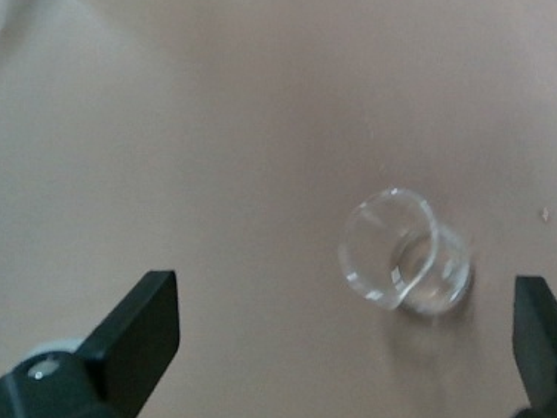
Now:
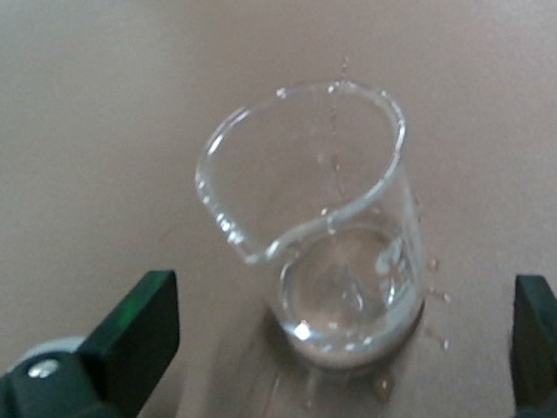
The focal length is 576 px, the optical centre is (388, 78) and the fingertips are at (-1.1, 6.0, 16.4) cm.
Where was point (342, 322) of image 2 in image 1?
[437, 291]
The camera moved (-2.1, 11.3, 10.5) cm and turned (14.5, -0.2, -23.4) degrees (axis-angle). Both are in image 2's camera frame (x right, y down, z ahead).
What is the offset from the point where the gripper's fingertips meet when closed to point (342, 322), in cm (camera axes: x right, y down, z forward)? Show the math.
Match in image 1: (437, 291)
Lens distortion: small
Corrected for the turn = (437, 291) rotated by (-14.5, 0.2, 23.4) degrees = (312, 477)
Disparity in y = 477 − 322 = 155 px
Pixels from centre = 477 − 78 = 399 px
Depth = (focal length × move down − pixels from centre × move ahead) / disparity = (576 × 11.3 − 399 × 10.5) / 155 = (6508.8 − 4189.5) / 155 = 2319.3 / 155 = 15.0 cm
Right of the camera = (x − centre x) × depth / focal length = (342 − 388) × 15.0 / 576 = -1.2 cm
Down from the camera = (y − centre y) × depth / focal length = (322 − 78) × 15.0 / 576 = 6.4 cm
From the fingertips = (right, down, depth) − fingertips = (-1.2, 6.4, 15.0) − (-1.1, 6.0, 16.4) = (-0.1, 0.4, -1.4) cm
Between the fingers? yes
